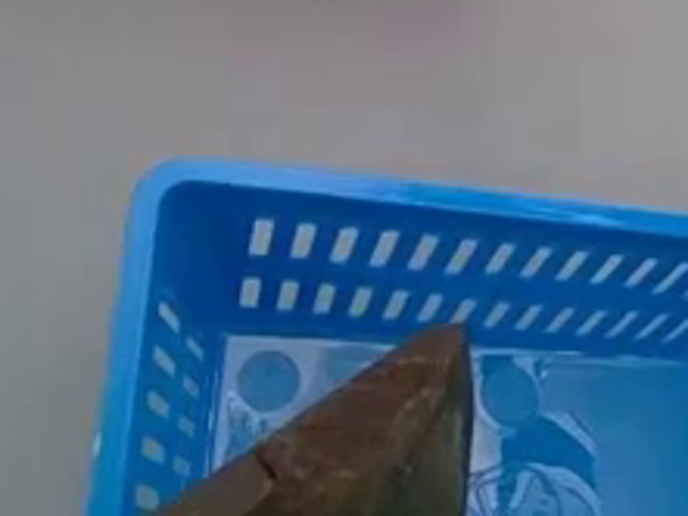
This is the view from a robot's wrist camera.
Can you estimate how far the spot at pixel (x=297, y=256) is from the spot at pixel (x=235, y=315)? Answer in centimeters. about 2.7 cm
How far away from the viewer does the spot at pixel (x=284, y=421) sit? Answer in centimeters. about 21.1 cm
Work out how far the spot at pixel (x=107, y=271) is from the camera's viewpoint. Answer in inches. about 8.5 in
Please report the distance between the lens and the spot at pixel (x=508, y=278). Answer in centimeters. about 19.0 cm
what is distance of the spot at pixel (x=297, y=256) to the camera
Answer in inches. about 7.3 in
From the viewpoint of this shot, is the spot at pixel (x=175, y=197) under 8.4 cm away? no
